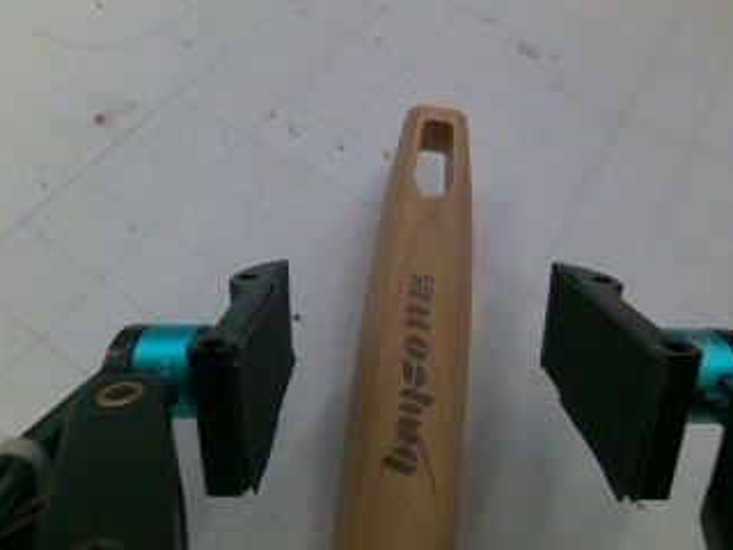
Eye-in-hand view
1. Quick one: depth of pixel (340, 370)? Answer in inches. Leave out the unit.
4.6
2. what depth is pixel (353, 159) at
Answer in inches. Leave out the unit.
5.9
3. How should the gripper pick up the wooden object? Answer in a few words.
Close the jaws on its long sides.
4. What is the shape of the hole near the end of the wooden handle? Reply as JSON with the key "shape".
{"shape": "elongated, with angled corners"}
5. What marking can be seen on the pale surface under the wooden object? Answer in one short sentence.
It has a faint grid of thin lines with a few dark smudges.
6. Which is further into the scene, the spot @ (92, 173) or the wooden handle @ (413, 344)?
spot @ (92, 173)
